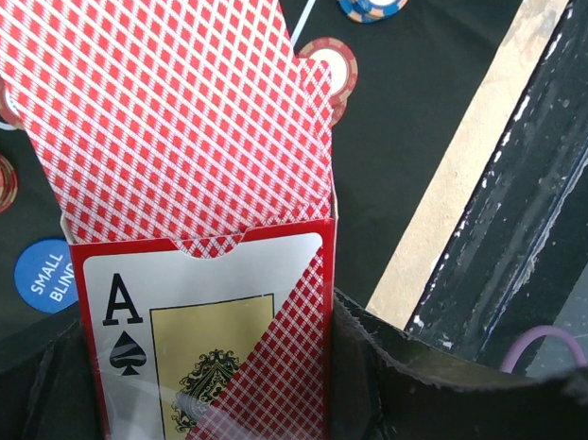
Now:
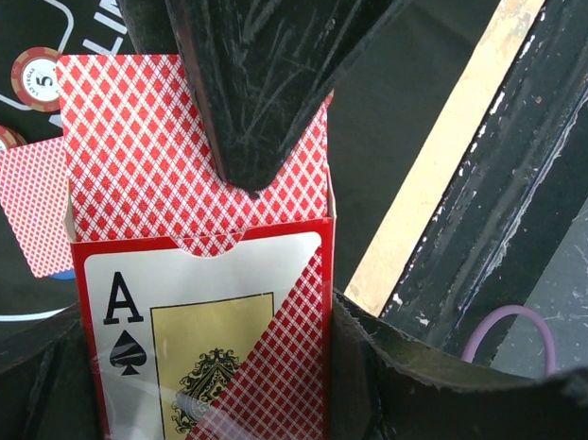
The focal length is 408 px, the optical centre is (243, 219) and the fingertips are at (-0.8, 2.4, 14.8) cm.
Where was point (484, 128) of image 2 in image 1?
[508, 136]
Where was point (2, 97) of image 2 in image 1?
out of view
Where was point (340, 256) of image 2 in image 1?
[357, 277]
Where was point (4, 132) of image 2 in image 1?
out of view
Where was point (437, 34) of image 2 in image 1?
[457, 36]
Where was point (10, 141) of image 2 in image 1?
out of view
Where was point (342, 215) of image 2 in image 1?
[358, 233]
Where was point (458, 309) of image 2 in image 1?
[483, 329]
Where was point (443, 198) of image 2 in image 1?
[466, 212]
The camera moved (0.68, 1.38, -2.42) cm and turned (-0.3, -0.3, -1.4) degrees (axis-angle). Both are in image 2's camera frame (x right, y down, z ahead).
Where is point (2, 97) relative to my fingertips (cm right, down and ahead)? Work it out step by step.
Match in image 1: out of view, so can't triangulate
Depth ≈ 25.9 cm
Right of the camera ≈ -15.5 cm
Down from the camera ≈ -7.9 cm
Offset = (right, down, depth) - fingertips = (-15.5, -7.9, 25.9) - (-0.8, 2.4, 14.8) = (-14.7, -10.3, 11.1) cm
Between the fingers? no
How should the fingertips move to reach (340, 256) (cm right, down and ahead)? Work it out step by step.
Match in image 1: (357, 277)
Lens distortion: small
Corrected for the turn = (357, 277) rotated by (0.3, 0.3, 1.4) degrees = (358, 278)
Parallax in y = 278 - 256 = 22 px
Pixels from centre = 278 - 219 = 59 px
Depth = (focal length · move down - pixels from centre · move ahead) / parallax = (408 · 1.38 - 59 · (-2.42)) / 22 = (563.04 - (-142.78)) / 22 = 705.82 / 22 = 32.1 cm
Right of the camera = (x - centre x) · depth / focal length = (340 - 243) · 32.1 / 408 = 7.6 cm
Down from the camera = (y - centre y) · depth / focal length = (256 - 219) · 32.1 / 408 = 2.9 cm
Offset = (right, down, depth) - fingertips = (7.6, 2.9, 32.1) - (-0.8, 2.4, 14.8) = (8.4, 0.5, 17.3) cm
Between the fingers? no
